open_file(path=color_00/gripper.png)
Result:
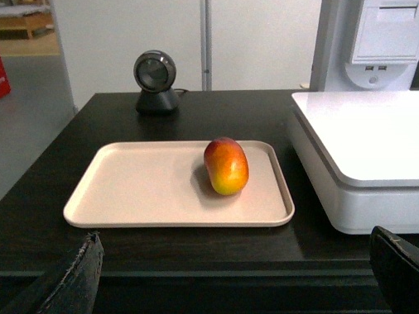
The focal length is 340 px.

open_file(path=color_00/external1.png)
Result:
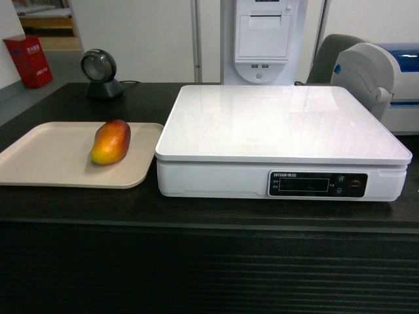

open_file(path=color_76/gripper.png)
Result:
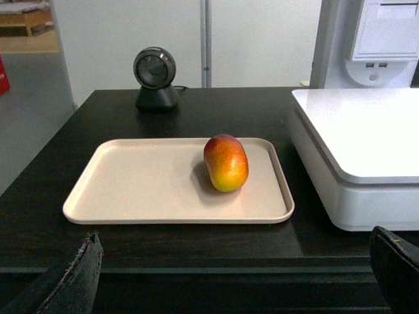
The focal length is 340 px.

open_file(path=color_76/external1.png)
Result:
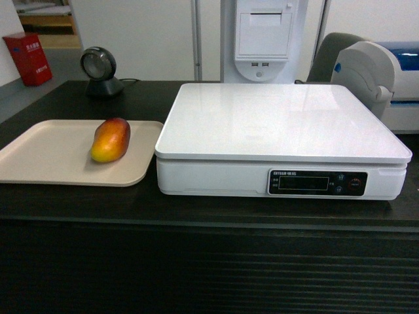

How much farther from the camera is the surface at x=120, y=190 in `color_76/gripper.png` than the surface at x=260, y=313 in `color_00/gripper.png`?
9.8 cm
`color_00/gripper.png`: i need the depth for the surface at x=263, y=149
58.3 cm
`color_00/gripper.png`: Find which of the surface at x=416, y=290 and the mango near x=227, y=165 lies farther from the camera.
The mango near x=227, y=165
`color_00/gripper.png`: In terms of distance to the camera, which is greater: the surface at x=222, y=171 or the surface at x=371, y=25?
The surface at x=371, y=25
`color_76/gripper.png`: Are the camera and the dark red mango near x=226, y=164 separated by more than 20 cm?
Yes
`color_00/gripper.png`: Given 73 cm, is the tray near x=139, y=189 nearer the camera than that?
Yes
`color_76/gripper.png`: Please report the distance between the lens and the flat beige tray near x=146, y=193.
47.4 cm
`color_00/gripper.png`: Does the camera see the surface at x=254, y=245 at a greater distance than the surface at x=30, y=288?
Yes
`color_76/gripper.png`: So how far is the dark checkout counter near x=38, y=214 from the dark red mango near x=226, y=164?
26.2 cm
